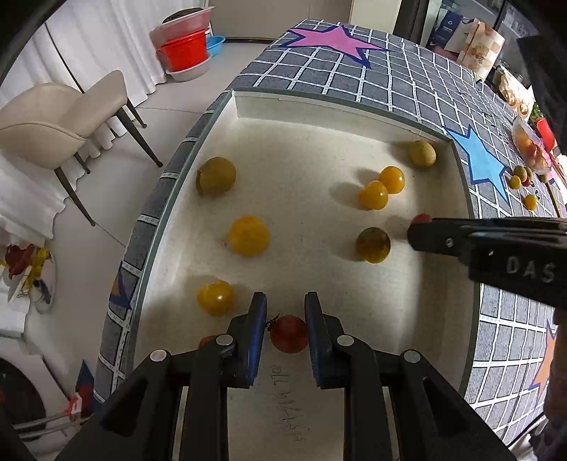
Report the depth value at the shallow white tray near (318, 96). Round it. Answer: 0.15 m or so.
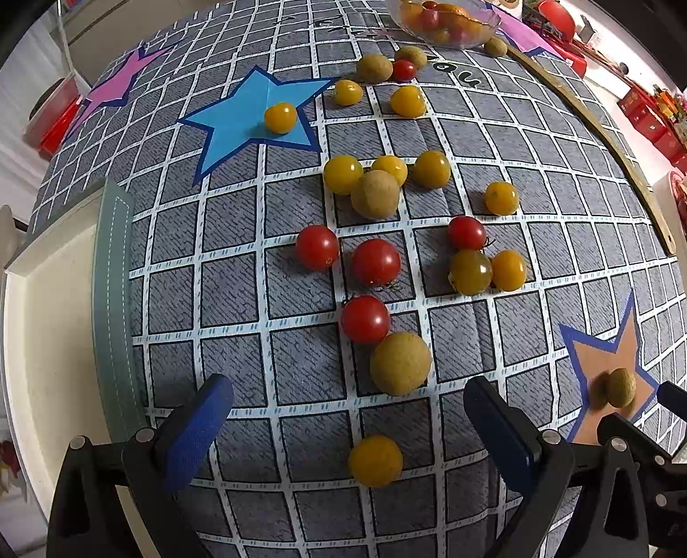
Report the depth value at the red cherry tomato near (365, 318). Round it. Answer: 0.11 m or so.
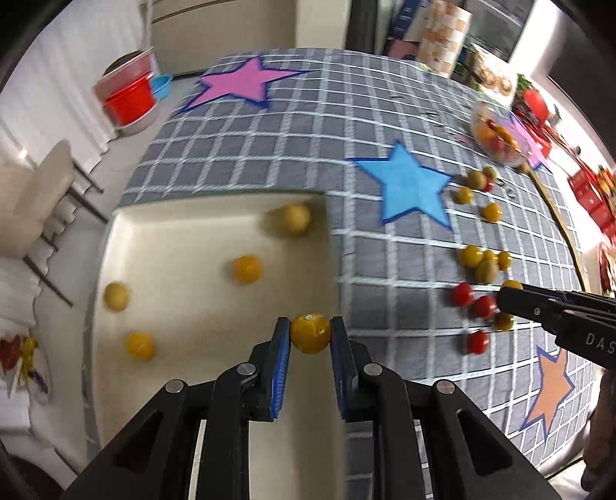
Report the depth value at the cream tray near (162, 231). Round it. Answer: 0.20 m or so.
